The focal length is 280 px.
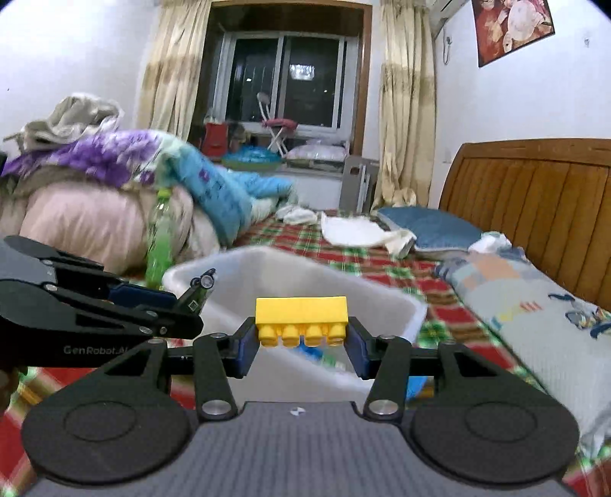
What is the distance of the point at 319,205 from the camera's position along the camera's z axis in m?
2.256

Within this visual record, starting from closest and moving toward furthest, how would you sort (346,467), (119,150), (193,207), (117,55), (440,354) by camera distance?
(346,467) → (440,354) → (119,150) → (193,207) → (117,55)

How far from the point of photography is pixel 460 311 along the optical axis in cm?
56.4

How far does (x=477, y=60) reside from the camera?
1152mm

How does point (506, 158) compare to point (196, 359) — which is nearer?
point (196, 359)

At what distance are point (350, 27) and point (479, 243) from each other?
2.593 m

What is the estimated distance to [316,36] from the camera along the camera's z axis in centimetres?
229.2

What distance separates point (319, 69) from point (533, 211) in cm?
247.6

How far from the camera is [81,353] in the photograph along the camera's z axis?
8.2 centimetres

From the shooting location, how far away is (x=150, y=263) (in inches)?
20.72

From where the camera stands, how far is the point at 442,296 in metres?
0.643

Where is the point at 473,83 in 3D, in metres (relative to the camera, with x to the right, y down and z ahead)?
(1.037, -1.053, 1.255)

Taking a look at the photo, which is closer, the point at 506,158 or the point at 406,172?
the point at 506,158

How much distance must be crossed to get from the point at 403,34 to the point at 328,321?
8.065ft

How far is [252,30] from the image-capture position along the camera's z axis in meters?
2.286

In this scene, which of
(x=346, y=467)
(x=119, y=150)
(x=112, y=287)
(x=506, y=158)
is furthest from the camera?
(x=506, y=158)

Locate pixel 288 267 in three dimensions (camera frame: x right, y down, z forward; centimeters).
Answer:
(-1.9, 1.4, 40.7)

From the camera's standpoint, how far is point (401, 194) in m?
1.790

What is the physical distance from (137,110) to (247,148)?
1.072 meters

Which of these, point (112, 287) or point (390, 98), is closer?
point (112, 287)

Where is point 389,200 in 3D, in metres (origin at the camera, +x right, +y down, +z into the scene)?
(0.580, -0.378, 1.805)

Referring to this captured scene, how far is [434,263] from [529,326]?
0.477 m

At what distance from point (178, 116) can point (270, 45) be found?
4.448 ft
